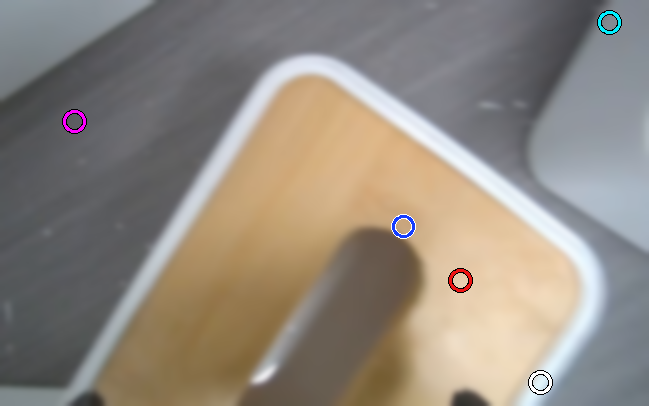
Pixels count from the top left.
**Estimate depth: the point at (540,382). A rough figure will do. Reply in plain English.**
0.12m from the camera.

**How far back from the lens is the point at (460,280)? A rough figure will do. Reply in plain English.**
The depth is 0.11m.

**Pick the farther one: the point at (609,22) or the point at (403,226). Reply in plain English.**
The point at (609,22) is the farther one.

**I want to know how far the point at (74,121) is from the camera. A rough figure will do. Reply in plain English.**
It's roughly 0.16m from the lens.

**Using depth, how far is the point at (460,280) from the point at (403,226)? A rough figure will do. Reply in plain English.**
It's about 0.02m.

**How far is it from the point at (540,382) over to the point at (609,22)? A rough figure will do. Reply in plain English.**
Looks like 0.14m.

